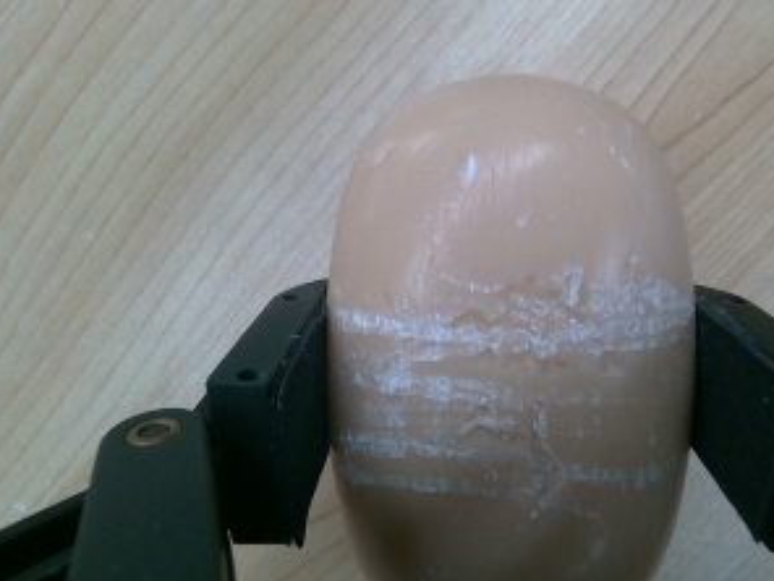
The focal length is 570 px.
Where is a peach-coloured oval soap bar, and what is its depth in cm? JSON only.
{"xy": [511, 294], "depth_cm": 7.0}
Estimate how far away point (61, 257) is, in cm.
13.4
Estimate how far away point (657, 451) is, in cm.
7.4
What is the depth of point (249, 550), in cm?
13.4
